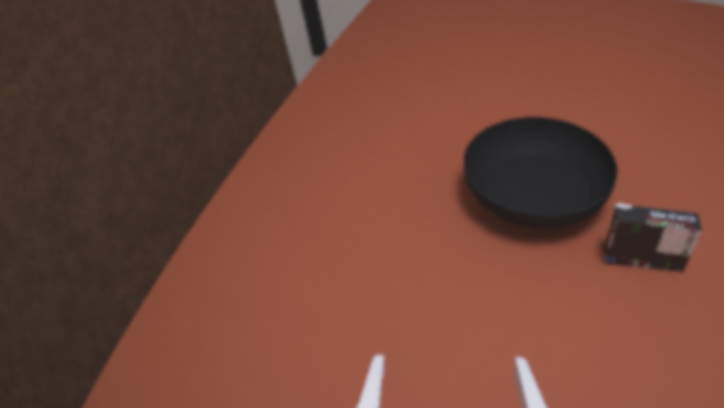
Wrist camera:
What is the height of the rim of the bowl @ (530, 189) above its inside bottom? 0.024 metres
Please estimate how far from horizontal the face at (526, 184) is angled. 0 deg
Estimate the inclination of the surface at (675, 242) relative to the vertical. 0 deg
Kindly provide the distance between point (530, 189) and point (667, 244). 0.099 metres
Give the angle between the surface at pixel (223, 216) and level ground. 0 deg
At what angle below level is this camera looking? 42 deg
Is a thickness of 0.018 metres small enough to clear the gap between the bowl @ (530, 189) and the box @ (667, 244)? no
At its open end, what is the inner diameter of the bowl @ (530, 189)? 0.097 metres
